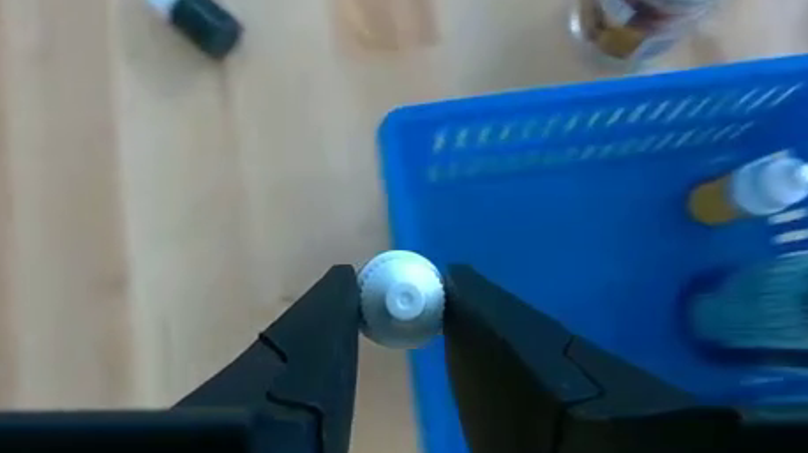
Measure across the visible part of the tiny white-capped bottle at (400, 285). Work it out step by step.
Actual size: about 1.7 cm
Edge pixels: (400, 251), (400, 348)
Size in pixels = 348 - 251 = 97 px
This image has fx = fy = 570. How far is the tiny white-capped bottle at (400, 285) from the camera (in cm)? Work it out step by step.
Distance from the camera = focal length * actual size / size in pixels = 570 * 1.7 / 97 = 10.0 cm
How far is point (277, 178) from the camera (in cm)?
22.1
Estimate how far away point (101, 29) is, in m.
0.237
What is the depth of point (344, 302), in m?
0.088
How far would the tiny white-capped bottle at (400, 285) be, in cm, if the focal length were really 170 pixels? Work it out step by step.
Distance from the camera = focal length * actual size / size in pixels = 170 * 1.7 / 97 = 3.0 cm
